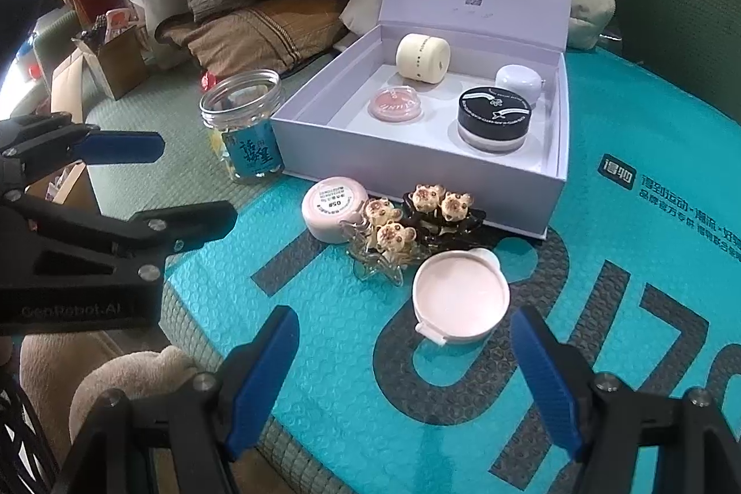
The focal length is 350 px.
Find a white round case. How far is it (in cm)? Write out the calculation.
Location: (460, 295)
Edge pixels: (412, 301), (509, 292)
Size in the image = sqrt((509 - 412)**2 + (301 - 292)**2) = 97 px
Physical size ~ 5.7 cm
Distance from the camera = focal length * physical size / size in the image = 350 * 5.7 / 97 = 20.6 cm
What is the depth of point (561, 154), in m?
0.233
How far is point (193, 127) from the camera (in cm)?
36.1
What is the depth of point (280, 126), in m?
0.251
